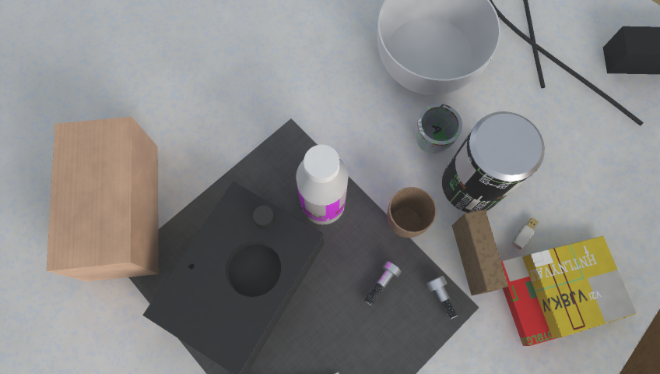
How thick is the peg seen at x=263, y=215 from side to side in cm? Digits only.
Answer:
1.9
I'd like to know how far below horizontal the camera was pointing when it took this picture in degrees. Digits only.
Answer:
73
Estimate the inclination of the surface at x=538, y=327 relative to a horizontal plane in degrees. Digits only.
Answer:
0
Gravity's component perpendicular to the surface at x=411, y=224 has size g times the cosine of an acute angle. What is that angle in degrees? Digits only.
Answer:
0
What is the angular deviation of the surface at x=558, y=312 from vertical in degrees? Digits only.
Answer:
78
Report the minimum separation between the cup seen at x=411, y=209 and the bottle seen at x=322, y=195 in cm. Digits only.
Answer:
4.3
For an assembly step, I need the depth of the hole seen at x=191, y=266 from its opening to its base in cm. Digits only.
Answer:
0.3
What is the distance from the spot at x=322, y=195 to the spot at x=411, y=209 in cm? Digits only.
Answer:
13.4
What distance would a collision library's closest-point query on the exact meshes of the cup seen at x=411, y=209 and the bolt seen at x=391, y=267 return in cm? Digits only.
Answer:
2.8
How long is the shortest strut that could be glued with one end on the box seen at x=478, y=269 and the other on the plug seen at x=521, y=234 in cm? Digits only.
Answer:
3.6
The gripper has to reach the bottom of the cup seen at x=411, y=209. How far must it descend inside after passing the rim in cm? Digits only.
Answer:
4.9
